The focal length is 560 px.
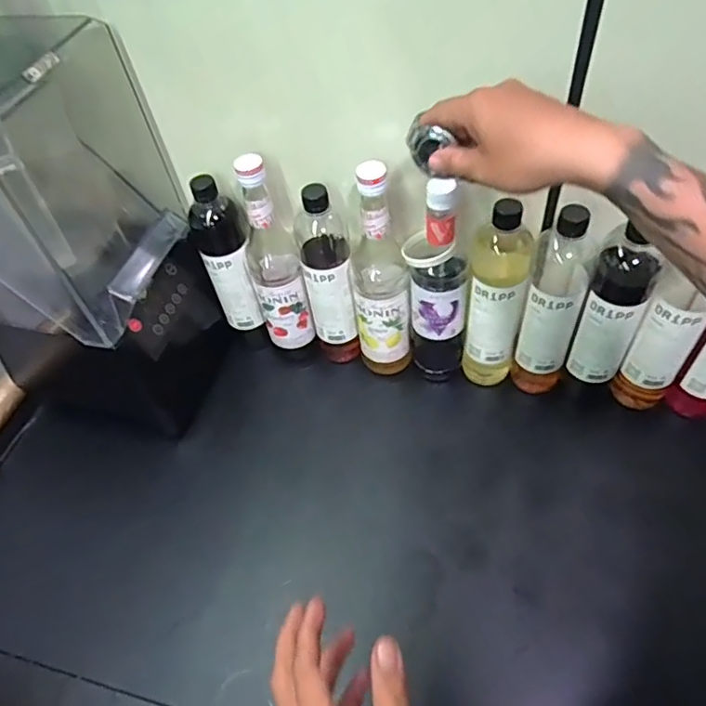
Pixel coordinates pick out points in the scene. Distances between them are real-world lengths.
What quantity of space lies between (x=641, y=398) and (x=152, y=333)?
0.64 meters

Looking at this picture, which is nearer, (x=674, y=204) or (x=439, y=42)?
(x=674, y=204)

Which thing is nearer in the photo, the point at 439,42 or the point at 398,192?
the point at 439,42

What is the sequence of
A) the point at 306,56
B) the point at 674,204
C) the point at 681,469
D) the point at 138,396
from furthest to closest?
the point at 138,396, the point at 681,469, the point at 306,56, the point at 674,204

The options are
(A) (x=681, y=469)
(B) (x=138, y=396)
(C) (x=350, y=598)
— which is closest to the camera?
(C) (x=350, y=598)

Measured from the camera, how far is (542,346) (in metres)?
0.69

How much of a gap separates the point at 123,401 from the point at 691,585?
0.75m

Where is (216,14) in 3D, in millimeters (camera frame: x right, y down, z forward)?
(-132, -328, 543)

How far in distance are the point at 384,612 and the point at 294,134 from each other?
1.781ft

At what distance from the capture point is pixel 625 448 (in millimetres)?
720

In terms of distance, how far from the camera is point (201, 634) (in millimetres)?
633

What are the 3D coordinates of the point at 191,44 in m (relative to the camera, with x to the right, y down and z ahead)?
(-0.162, -0.310, 0.563)

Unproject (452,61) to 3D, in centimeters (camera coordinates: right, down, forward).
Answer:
(9.3, -27.2, 52.3)

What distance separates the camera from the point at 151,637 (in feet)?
2.08

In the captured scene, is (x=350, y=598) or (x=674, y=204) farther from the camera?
(x=350, y=598)

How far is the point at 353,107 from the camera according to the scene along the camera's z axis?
1.959 ft

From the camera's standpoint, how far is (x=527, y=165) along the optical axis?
369 millimetres

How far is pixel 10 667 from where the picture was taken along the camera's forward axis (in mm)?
613

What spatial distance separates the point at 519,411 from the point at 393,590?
295mm

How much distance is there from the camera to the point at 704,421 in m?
0.72

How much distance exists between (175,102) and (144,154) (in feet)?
0.27

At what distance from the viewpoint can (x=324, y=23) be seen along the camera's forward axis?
538 mm

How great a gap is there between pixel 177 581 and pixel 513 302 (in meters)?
0.53
